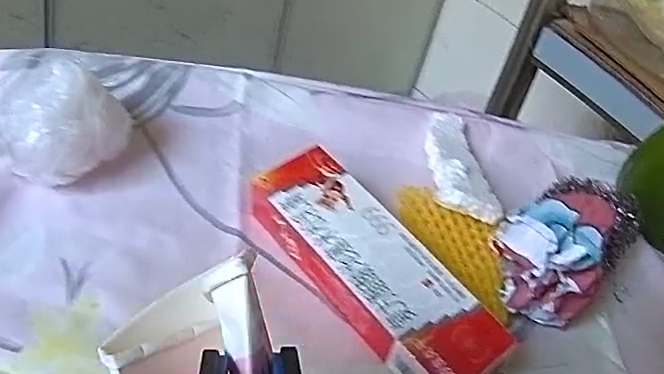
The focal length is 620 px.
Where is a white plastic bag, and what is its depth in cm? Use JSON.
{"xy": [58, 125], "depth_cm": 26.8}
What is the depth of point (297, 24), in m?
1.014
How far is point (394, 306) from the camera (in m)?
0.243
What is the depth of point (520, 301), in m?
0.264
